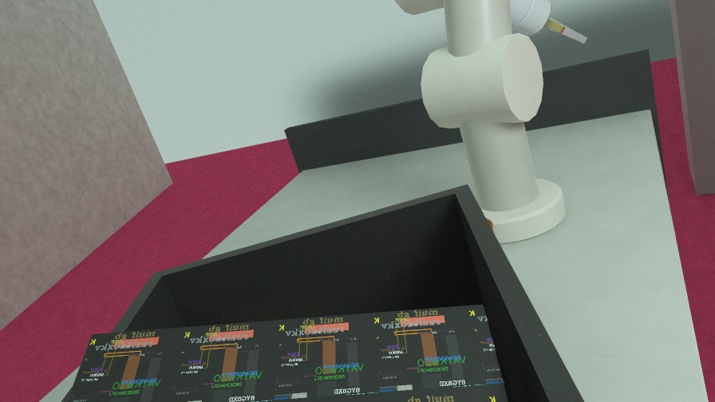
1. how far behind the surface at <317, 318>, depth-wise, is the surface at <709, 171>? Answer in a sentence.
How much farther the surface at <709, 171> is than the surface at <317, 318> from the camera: 76.6 in.
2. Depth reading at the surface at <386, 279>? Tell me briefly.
The surface at <386, 279> is at a depth of 21.0 in.
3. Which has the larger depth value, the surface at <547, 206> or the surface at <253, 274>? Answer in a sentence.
Between the surface at <547, 206> and the surface at <253, 274>, the greater distance from the camera belongs to the surface at <547, 206>.
